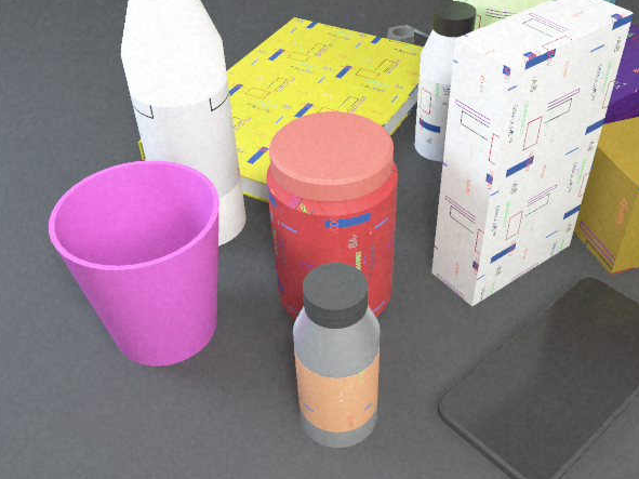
- From where this photo was taken, how far away is the jar near (332, 202) in cm? No need to be exact.
- about 38 cm
- Quick check: how far is the bottle near (336, 356) from the jar near (332, 202) in cm? No need to be exact.
- about 8 cm
- Taking depth into account, what's the distance between the spot at (629, 342) and the box near (522, 138) in cm? No need to be exact.
- about 14 cm
- Please report the distance between the lens and the bottle near (336, 356). Measure in cm. No need to be exact.
- about 33 cm
